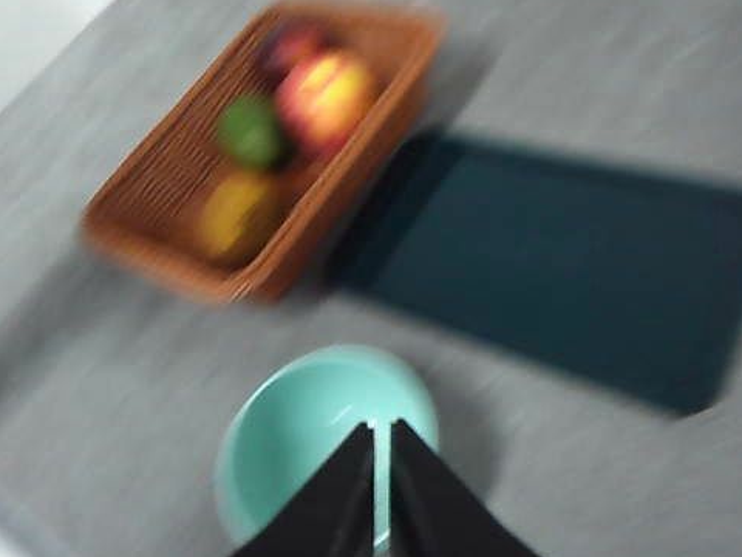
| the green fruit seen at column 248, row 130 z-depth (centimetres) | 53.6 |
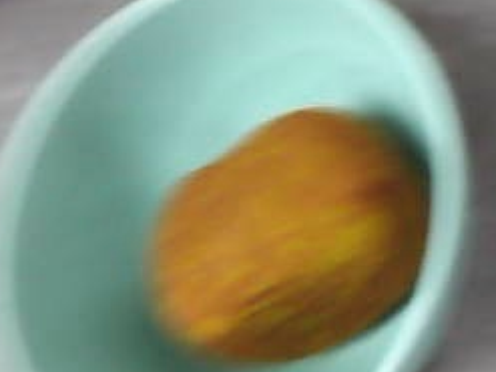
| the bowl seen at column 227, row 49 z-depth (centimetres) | 24.0 |
